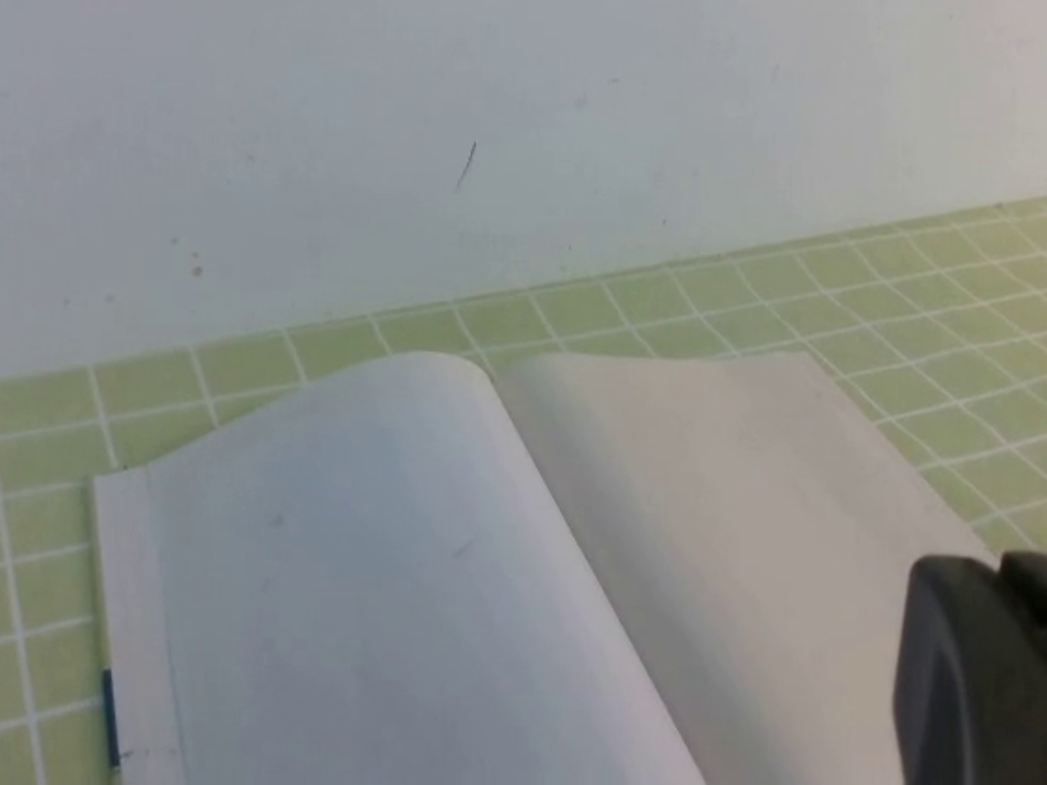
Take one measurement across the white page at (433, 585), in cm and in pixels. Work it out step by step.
Real size ≈ 16.6 cm
Endpoints: (166, 624), (586, 564)
Size in pixels = √((586 - 166)² + (624 - 564)²) = 424 px
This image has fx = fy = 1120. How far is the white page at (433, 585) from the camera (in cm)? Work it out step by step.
Distance = focal length × real size / size in pixels = 1120 × 16.6 / 424 = 43.8 cm
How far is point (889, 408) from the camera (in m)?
0.662
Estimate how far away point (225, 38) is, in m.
0.489
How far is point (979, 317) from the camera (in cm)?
76.6
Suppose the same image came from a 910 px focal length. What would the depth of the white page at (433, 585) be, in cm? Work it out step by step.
Distance = focal length × real size / size in pixels = 910 × 16.6 / 424 = 35.6 cm
